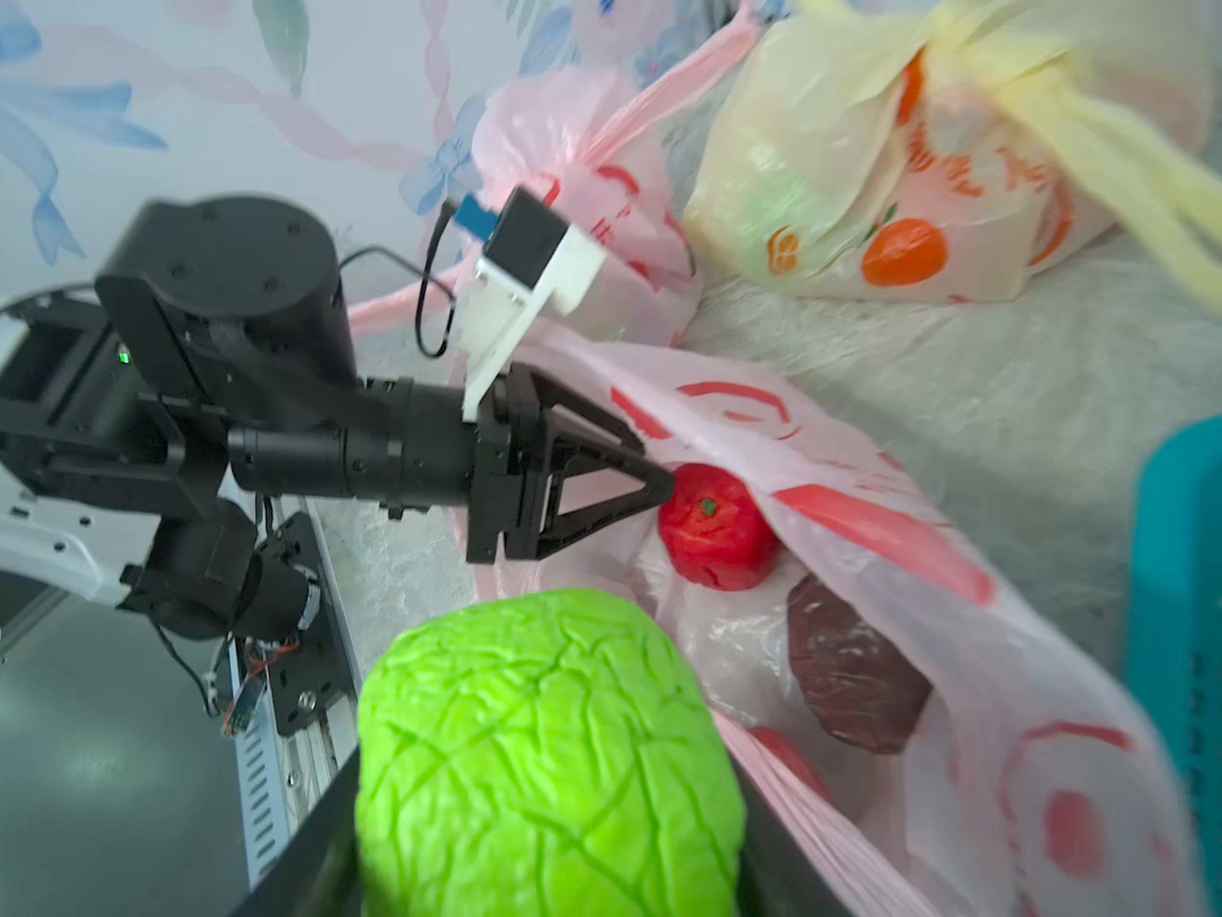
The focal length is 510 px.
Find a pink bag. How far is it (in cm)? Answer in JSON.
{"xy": [567, 138], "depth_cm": 36.4}
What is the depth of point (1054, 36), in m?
0.259
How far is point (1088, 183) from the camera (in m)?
0.249
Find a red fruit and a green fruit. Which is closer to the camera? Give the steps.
Red fruit: at (720, 539), depth ~ 27.6 cm
Green fruit: at (552, 797), depth ~ 5.8 cm
Comparison: 5.8 < 27.6
Closer: green fruit
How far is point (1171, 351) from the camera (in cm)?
28.4
